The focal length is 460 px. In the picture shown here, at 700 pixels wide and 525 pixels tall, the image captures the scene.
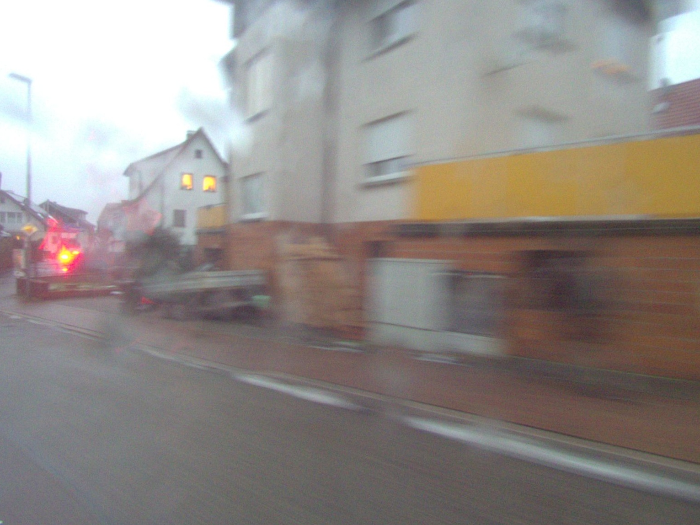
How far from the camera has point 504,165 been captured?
6629 millimetres

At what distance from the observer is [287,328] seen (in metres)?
10.00

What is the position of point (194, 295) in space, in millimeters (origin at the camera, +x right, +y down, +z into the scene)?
(-3774, 774, 10812)

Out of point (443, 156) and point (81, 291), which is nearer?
point (443, 156)

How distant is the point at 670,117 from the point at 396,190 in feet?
16.4

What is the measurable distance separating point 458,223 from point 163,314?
7930 millimetres

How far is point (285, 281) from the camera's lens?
1071 cm

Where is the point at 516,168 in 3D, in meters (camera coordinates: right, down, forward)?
(2.31, -1.27, 6.53)

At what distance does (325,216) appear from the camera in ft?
38.3

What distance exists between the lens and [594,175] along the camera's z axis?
5.96 m

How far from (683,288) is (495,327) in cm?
203

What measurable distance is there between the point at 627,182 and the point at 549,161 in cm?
94

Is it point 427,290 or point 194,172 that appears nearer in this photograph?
point 427,290

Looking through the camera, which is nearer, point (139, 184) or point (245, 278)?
point (245, 278)

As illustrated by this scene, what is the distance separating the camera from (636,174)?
5.68 m

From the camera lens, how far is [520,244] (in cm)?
634

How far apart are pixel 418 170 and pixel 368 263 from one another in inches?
94.3

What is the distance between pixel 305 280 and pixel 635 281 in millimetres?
6762

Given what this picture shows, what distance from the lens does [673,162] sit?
547cm

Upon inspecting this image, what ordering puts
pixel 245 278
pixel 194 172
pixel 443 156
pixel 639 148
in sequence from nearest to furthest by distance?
1. pixel 639 148
2. pixel 443 156
3. pixel 245 278
4. pixel 194 172

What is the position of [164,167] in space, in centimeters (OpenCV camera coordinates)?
(-1128, -560, 2691)

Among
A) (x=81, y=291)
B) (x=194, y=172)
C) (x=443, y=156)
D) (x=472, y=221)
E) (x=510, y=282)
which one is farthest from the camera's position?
(x=194, y=172)

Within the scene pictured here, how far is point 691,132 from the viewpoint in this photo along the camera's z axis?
5.35 m
